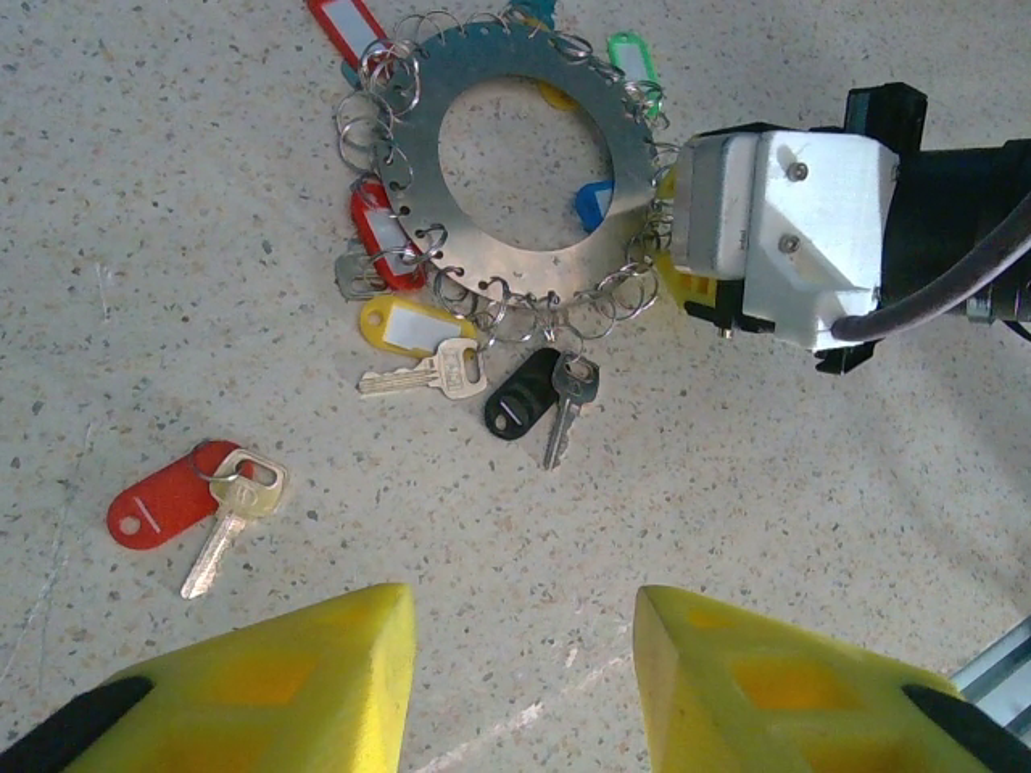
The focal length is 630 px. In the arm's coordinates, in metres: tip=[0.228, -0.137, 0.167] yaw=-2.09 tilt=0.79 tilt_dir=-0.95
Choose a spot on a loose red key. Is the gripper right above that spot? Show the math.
Loose red key: pixel (202, 504)
Where the gripper would land: (363, 566)
Error right in the image ≈ -0.057 m
Error up in the image ≈ 0.021 m
Image right, in the arm's axes = (cos(yaw), sin(yaw)) = (cos(-2.09), sin(-2.09)) = (-0.496, -0.868)
Image up, in the arm's axes = (-sin(yaw), cos(yaw)) = (0.868, -0.496)
Move = error right · image right + error up · image up = -0.057 · (-0.496, -0.868) + 0.021 · (0.868, -0.496) = (0.046, 0.039) m
New position = tip + move = (0.228, -0.137) + (0.046, 0.039) = (0.274, -0.098) m
Length of the move = √(0.046² + 0.039²) = 0.060 m
Lined up (within 0.02 m)? 0.060 ≥ 0.02, so no
